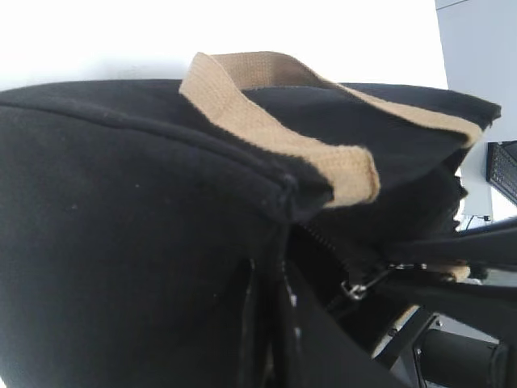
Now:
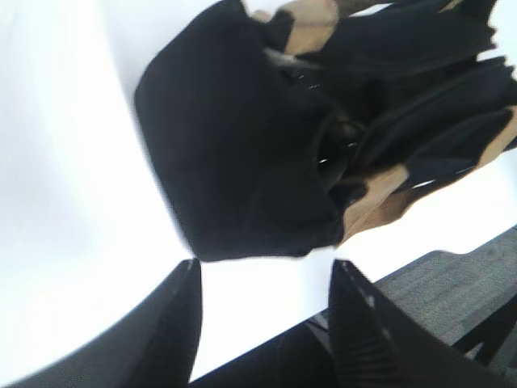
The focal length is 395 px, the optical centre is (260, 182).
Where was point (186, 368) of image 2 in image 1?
on the gripper
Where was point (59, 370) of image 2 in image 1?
on the gripper
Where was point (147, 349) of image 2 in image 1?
on the gripper
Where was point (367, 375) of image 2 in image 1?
on the gripper
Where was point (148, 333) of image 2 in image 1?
on the gripper
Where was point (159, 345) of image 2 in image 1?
on the gripper
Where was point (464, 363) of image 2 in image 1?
on the gripper
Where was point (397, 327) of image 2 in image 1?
on the gripper
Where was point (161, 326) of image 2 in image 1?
on the gripper
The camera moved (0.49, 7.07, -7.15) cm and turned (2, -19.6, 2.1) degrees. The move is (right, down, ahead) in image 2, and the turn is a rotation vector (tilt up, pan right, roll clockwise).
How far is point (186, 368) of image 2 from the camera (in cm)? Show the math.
Same point in image 1: it moves with the camera, so can't triangulate
Depth ≈ 10.0 cm
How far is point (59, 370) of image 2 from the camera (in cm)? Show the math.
Same point in image 1: it moves with the camera, so can't triangulate
Depth ≈ 6.4 cm
